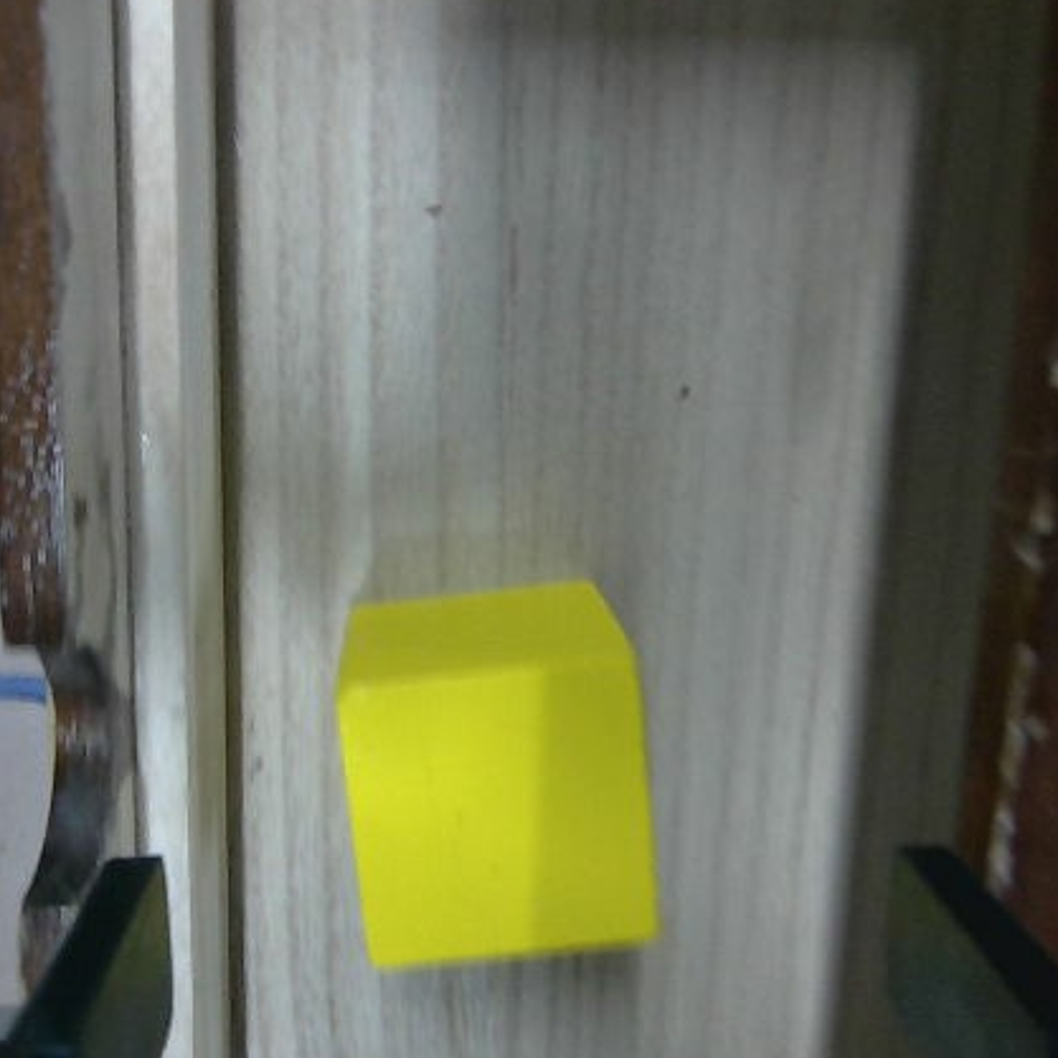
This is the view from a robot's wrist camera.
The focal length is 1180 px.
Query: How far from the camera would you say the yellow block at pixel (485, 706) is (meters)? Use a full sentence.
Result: Seen from the camera, the yellow block at pixel (485, 706) lies at a depth of 0.188 meters.
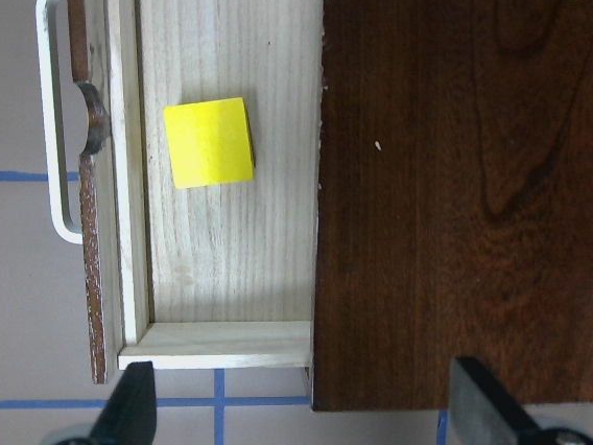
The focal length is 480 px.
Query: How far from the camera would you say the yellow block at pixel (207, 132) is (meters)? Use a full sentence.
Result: Seen from the camera, the yellow block at pixel (207, 132) lies at a depth of 0.292 meters.
